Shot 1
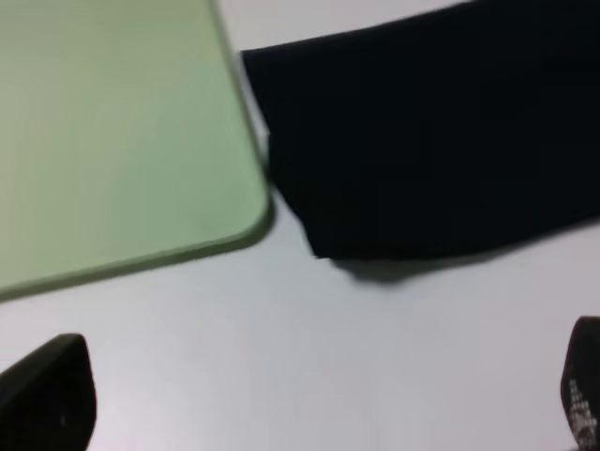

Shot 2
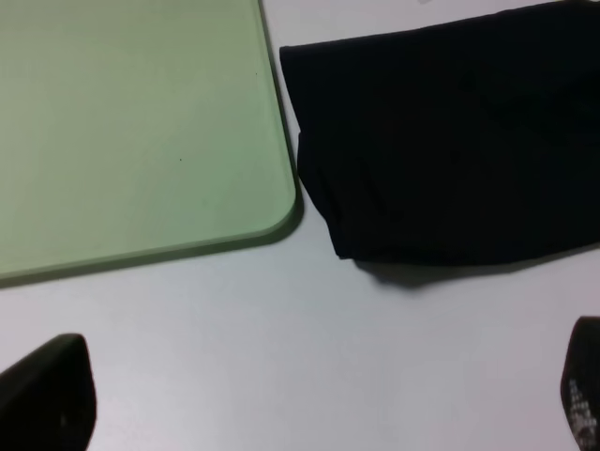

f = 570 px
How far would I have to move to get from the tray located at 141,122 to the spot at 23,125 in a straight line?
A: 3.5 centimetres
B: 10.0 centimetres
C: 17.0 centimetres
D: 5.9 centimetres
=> B
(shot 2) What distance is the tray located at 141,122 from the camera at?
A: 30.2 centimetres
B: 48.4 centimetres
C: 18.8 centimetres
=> B
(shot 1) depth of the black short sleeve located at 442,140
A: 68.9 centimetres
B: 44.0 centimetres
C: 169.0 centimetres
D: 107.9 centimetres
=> B
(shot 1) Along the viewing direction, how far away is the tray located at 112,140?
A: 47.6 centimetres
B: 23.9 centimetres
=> A
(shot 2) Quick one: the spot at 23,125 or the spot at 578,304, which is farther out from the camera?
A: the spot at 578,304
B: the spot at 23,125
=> B
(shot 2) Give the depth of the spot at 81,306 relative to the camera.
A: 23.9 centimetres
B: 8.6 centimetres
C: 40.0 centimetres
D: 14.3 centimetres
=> C
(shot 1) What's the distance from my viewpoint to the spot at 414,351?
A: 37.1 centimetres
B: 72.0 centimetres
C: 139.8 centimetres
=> A
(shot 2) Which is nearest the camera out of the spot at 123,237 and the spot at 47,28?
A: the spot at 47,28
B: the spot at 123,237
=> B
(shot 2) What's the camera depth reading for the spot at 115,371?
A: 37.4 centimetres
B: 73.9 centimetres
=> A
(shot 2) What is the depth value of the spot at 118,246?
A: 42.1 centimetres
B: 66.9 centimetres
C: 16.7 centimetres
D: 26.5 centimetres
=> A
